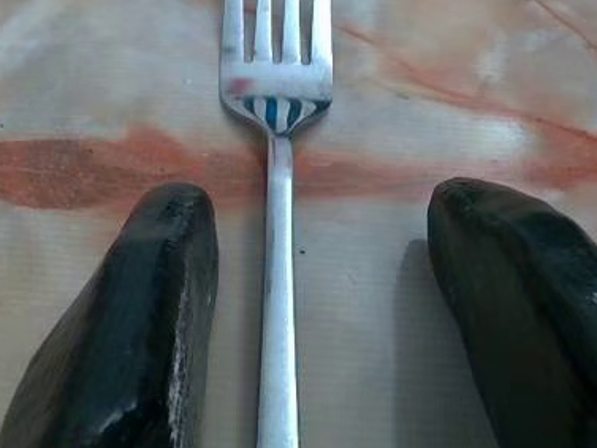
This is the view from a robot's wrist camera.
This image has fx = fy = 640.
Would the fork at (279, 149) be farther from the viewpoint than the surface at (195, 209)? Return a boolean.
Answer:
true
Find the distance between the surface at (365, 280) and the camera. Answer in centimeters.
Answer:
10.6 centimeters
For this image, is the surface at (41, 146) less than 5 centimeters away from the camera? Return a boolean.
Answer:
false
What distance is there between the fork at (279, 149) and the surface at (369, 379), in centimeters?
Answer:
4.6 centimeters
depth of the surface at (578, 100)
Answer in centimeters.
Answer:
13.7 centimeters
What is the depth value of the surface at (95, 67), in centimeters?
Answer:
13.1 centimeters
